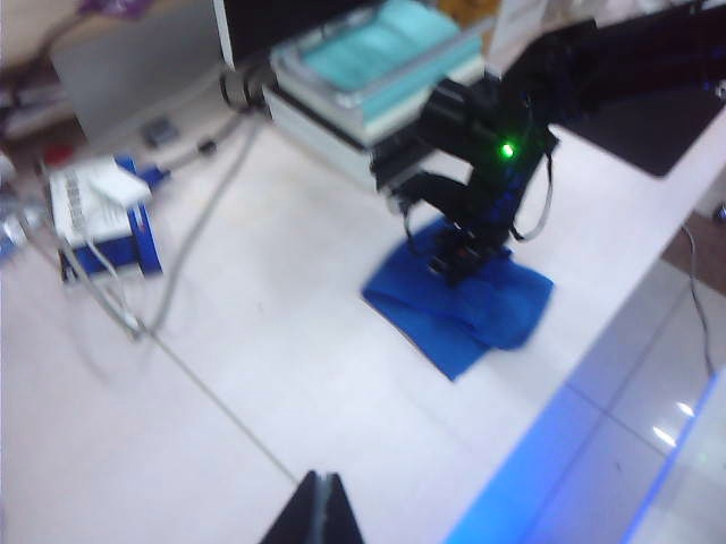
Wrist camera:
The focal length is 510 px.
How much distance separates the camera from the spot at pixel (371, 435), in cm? approx. 49 centimetres
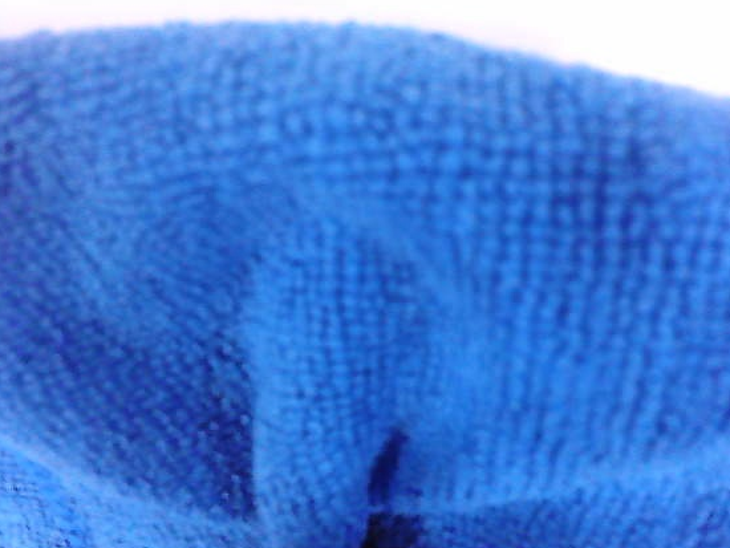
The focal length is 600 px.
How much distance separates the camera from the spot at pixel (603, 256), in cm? approx. 7 centimetres
